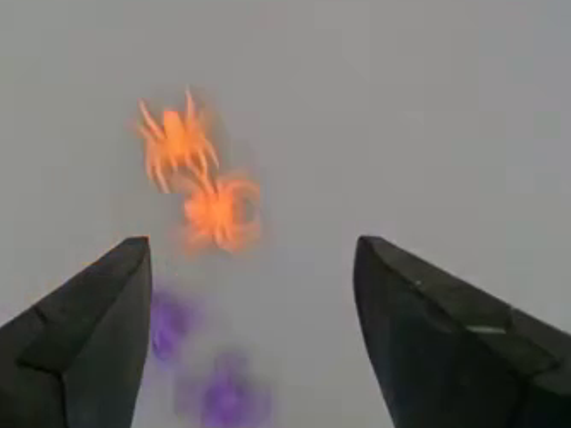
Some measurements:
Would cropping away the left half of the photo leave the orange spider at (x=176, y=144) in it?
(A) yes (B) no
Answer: (B) no
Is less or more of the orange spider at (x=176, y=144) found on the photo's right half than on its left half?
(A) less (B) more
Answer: (A) less
